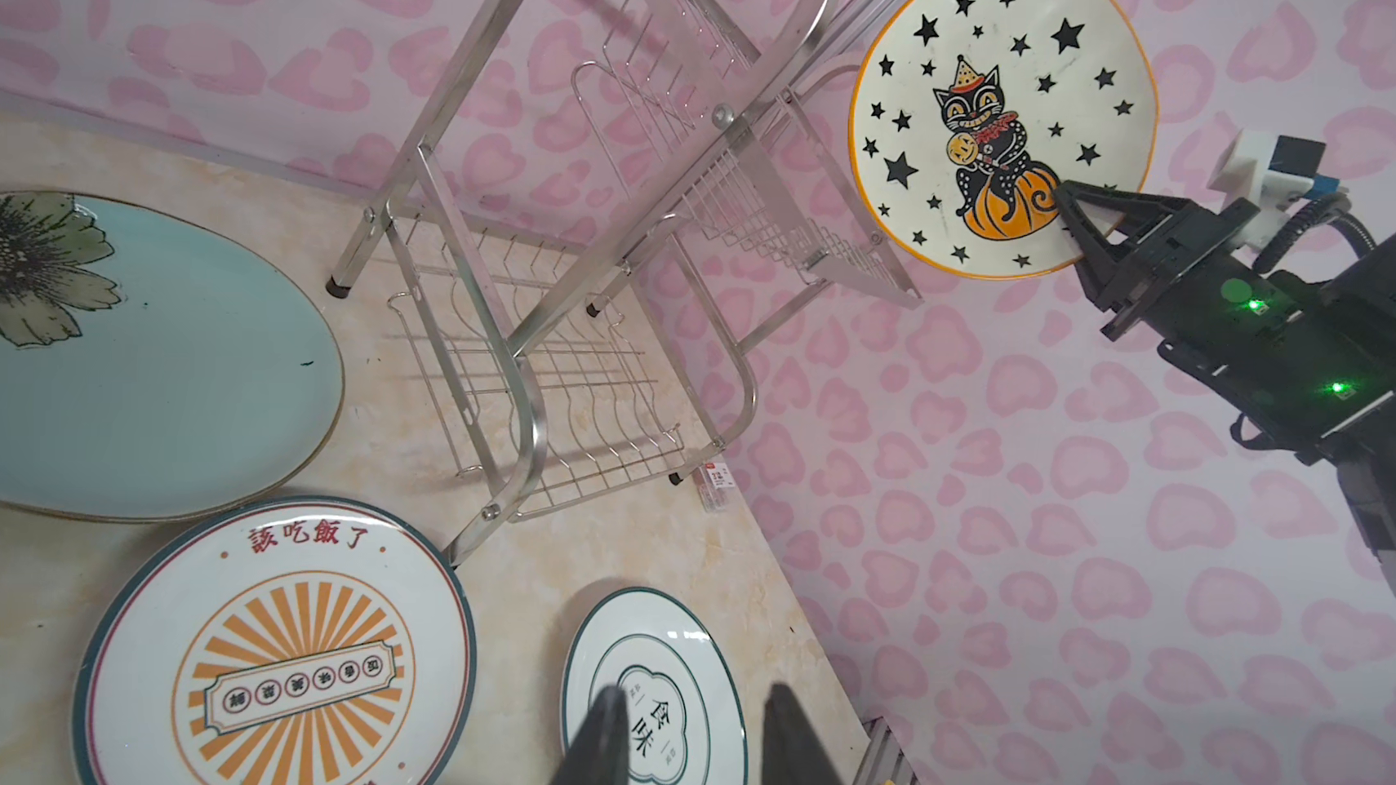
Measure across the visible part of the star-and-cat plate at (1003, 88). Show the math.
True span: about 17.3 cm
Opposite edges: (892, 20), (1070, 179)
Span in pixels = sqrt((1070 - 892)^2 + (179 - 20)^2) = 239 px
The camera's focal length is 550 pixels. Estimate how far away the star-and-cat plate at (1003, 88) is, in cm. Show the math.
Distance from the camera = focal length * true span / span in pixels = 550 * 17.3 / 239 = 39.8 cm
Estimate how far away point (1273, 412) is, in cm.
33.2
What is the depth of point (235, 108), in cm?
43.5
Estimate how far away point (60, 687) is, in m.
0.239
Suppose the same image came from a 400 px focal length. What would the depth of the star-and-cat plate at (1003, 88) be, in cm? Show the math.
Distance from the camera = focal length * true span / span in pixels = 400 * 17.3 / 239 = 29.0 cm
